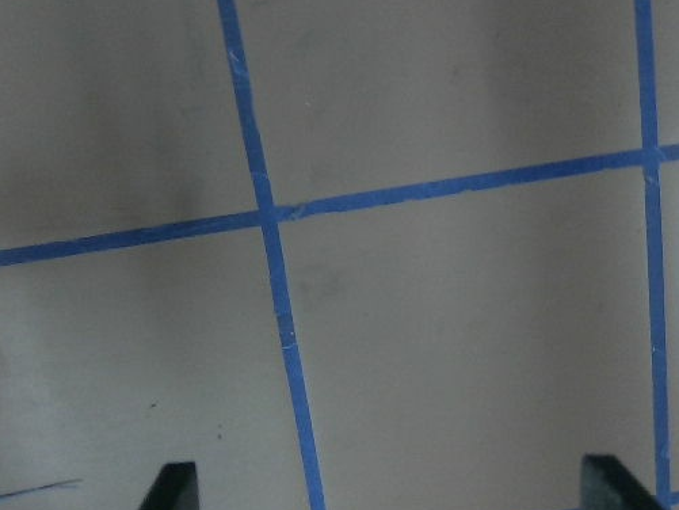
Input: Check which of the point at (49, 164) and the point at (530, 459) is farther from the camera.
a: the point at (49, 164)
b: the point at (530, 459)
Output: b
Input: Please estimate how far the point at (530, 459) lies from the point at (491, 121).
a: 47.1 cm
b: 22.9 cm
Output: b
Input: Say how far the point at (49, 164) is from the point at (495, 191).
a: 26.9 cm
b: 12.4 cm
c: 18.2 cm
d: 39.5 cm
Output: a
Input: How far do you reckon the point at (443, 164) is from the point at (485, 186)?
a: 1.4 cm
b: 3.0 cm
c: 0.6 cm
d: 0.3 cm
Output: b
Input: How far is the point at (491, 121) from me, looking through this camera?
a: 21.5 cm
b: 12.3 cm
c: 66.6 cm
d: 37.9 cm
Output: d
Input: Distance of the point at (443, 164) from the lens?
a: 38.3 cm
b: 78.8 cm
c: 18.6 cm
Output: a
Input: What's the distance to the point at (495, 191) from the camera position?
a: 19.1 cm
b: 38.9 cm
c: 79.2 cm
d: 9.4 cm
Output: b
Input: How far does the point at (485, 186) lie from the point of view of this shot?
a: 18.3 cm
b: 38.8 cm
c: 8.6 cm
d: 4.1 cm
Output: b
